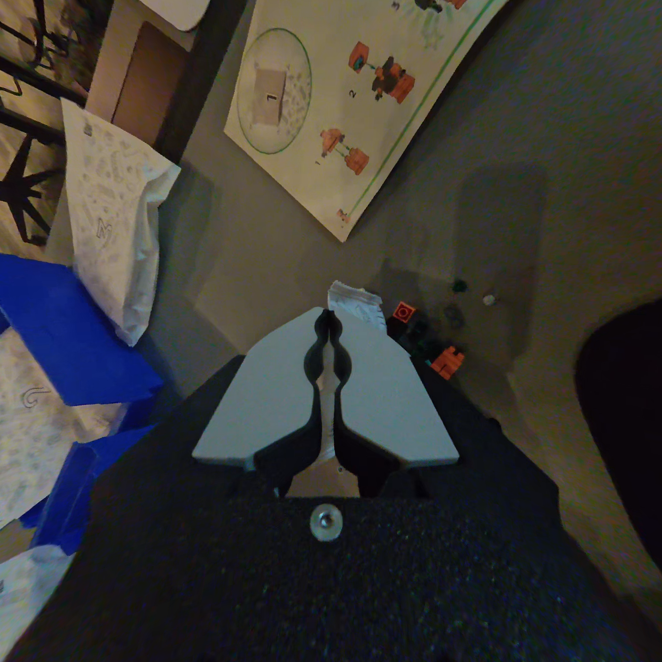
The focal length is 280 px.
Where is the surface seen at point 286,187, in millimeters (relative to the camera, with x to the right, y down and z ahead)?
(-40, -129, 251)

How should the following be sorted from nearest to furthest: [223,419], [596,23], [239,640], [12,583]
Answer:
[239,640], [223,419], [596,23], [12,583]

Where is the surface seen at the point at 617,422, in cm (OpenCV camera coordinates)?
(16.7, 5.4, 16.2)

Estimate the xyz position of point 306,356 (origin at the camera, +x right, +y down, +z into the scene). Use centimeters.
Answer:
(-0.8, 0.9, 9.5)

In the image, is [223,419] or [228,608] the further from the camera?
[223,419]

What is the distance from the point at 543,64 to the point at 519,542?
25.2cm

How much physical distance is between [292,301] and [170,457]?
0.207m

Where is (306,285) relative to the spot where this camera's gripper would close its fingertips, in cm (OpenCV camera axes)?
(-2.1, -3.3, 11.0)

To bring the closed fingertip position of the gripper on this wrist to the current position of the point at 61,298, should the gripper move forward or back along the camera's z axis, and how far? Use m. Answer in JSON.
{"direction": "forward", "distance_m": 0.214}

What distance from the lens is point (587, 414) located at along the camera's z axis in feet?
0.573

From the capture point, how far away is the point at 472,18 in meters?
0.162

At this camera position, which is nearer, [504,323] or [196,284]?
[504,323]

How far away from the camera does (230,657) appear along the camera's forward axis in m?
0.036

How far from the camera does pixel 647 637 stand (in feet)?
0.572

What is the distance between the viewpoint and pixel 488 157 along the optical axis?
186 mm

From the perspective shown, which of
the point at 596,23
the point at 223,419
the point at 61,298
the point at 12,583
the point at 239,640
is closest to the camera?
the point at 239,640

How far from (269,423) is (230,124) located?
1.013 feet

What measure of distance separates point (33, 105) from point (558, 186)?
2.918 metres

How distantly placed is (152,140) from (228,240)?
0.163 metres

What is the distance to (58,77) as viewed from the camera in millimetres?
1616

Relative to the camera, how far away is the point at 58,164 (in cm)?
165.8

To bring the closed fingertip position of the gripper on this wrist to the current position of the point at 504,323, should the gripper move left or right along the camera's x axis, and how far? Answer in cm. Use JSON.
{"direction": "right", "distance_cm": 12.1}

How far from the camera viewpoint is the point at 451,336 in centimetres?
20.7

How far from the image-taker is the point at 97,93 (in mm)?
354

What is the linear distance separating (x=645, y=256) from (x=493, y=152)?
0.354 ft

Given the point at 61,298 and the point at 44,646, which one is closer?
the point at 44,646

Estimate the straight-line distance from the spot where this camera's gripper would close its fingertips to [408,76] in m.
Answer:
0.171
